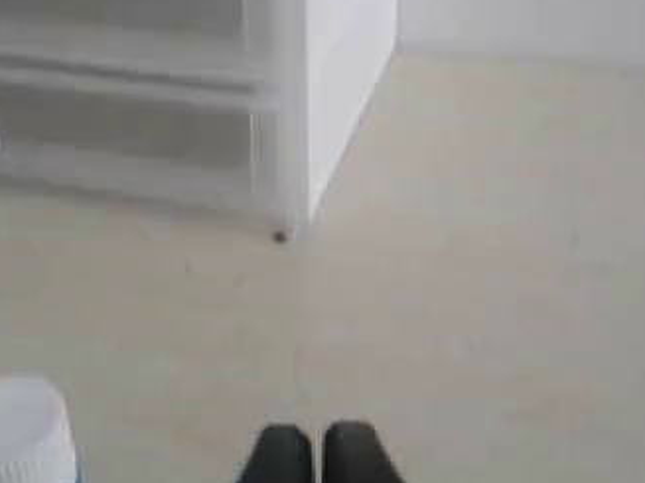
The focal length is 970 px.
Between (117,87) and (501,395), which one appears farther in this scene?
(117,87)

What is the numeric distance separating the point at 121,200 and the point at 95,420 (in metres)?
0.17

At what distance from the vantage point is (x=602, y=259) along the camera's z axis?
472 mm

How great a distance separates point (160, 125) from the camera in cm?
48.9

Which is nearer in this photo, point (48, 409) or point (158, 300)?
point (48, 409)

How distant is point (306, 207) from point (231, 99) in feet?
0.22

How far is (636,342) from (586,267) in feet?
0.18

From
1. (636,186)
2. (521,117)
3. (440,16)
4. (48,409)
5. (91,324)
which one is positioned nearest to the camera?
(48,409)

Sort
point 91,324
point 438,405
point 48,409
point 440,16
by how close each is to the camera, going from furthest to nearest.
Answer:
1. point 440,16
2. point 91,324
3. point 438,405
4. point 48,409

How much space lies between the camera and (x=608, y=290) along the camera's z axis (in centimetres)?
45.1

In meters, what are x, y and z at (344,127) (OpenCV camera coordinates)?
(0.012, -0.065, 0.552)

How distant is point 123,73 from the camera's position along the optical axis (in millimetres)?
475

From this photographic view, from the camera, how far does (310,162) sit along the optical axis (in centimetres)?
48.2

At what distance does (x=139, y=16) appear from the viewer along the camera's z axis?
46.4cm

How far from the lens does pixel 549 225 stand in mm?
497

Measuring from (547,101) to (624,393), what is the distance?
26.9cm

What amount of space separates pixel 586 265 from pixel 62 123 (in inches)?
10.76

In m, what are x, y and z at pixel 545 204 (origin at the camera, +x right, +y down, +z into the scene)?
(0.118, -0.020, 0.515)

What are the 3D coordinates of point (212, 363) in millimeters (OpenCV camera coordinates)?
(-47, 52, 411)

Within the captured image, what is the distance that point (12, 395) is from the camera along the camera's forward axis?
0.29 metres

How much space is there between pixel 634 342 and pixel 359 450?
34.0 centimetres

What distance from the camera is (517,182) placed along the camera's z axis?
0.53 metres

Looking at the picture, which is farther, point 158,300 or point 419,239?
point 419,239
